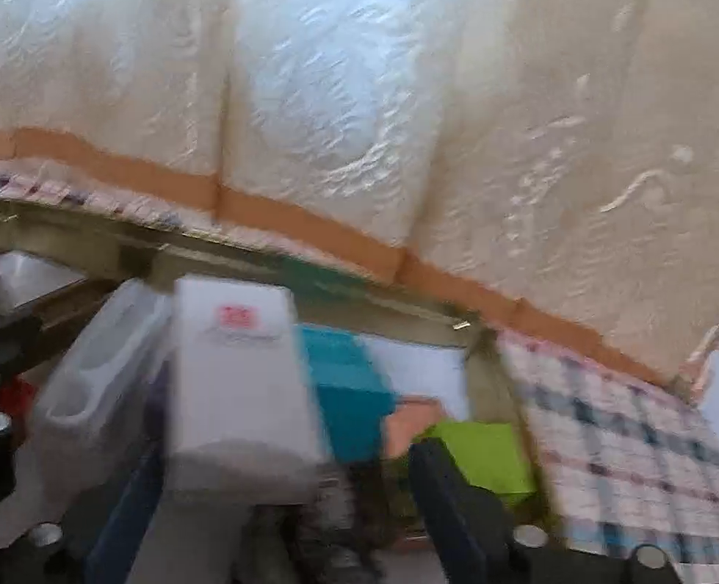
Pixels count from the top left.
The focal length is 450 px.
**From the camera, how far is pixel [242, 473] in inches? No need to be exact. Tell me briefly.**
Estimated at 4 in.

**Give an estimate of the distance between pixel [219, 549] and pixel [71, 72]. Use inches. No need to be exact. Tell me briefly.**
About 15 in apart.

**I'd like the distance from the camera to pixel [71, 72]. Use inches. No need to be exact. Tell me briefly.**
11 in or so.

